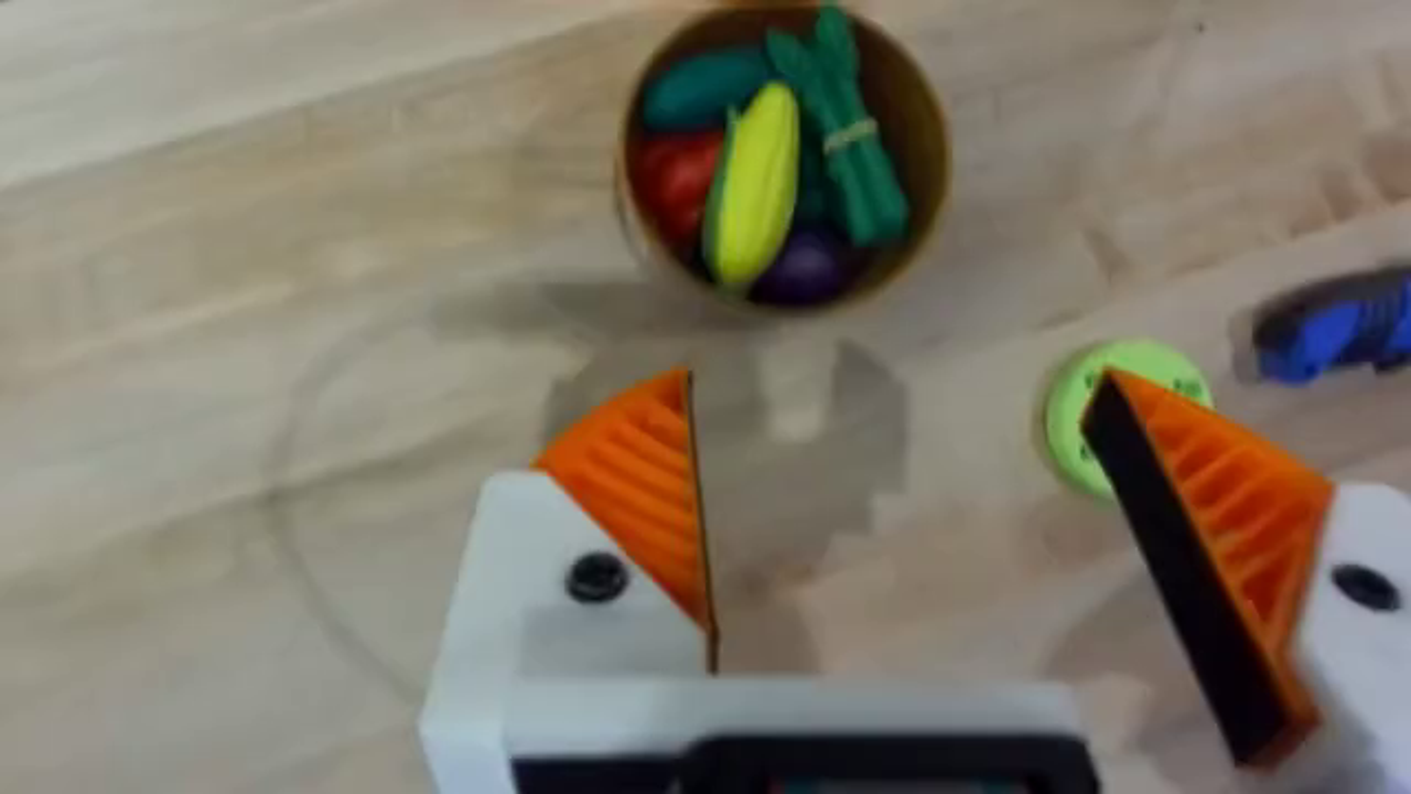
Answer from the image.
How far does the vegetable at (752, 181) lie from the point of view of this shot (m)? ~0.355 meters.
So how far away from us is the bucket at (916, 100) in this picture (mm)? ~379 millimeters.
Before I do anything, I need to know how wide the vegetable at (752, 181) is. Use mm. ~38 millimeters.
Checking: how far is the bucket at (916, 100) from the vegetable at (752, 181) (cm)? ~9.4 centimeters.
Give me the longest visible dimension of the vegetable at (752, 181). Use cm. ~9.6 centimeters.
